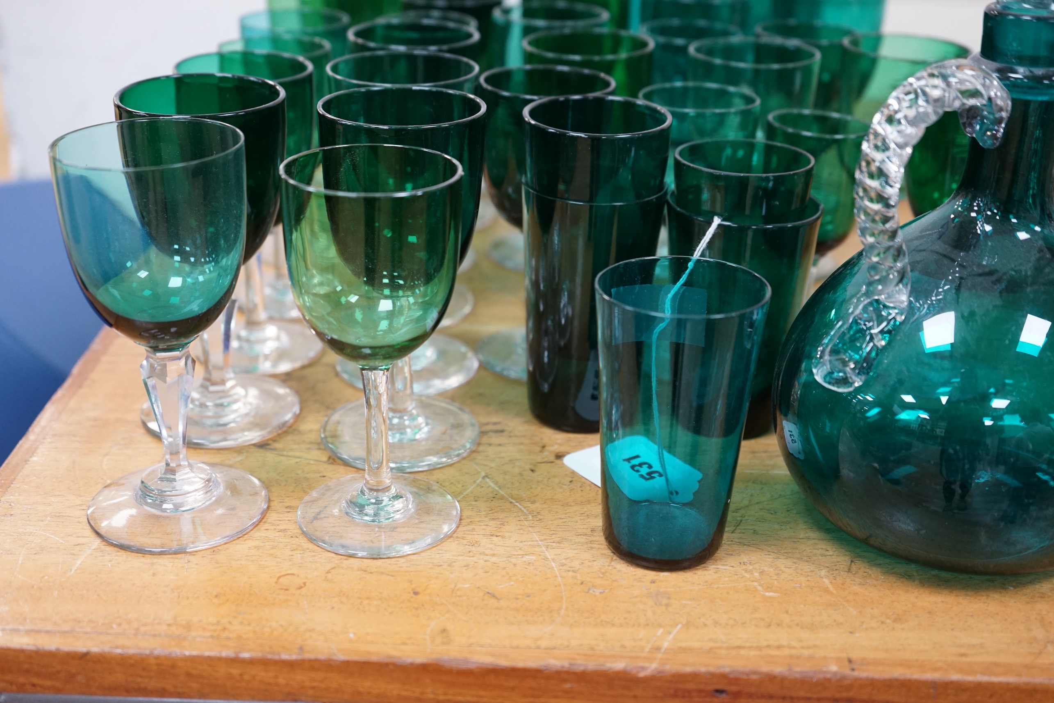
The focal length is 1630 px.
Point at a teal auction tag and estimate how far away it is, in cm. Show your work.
Pixel: (649, 471)
Edges: (605, 451), (695, 492)
Apparent size = sqrt((695 - 605)^2 + (492 - 451)^2) = 99 px
Real size ≈ 3.1 cm
Depth = focal length * real size / apparent size = 1630 * 3.1 / 99 = 51.0 cm
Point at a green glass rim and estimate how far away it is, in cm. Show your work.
Pixel: (146, 167)
Edges: (47, 153), (244, 136)
Apparent size = sqrt((244 - 47)^2 + (153 - 136)^2) = 198 px
Real size ≈ 6.1 cm
Depth = focal length * real size / apparent size = 1630 * 6.1 / 198 = 50.2 cm
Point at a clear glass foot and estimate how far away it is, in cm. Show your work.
Pixel: (178, 510)
Edges: (87, 519), (267, 500)
Apparent size = sqrt((267 - 87)^2 + (519 - 500)^2) = 181 px
Real size ≈ 6.0 cm
Depth = focal length * real size / apparent size = 1630 * 6.0 / 181 = 54.0 cm
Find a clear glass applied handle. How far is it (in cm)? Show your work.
Pixel: (885, 198)
Edges: (832, 388), (955, 59)
Apparent size = sqrt((955 - 832)^2 + (388 - 59)^2) = 351 px
Real size ≈ 10.5 cm
Depth = focal length * real size / apparent size = 1630 * 10.5 / 351 = 48.8 cm
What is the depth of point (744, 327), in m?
0.49
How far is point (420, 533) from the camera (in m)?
0.54
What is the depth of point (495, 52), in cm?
81.4
